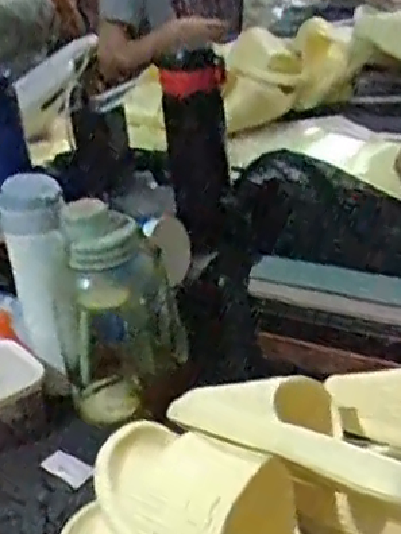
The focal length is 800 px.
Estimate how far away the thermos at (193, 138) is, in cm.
89.5
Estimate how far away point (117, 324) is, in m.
0.709
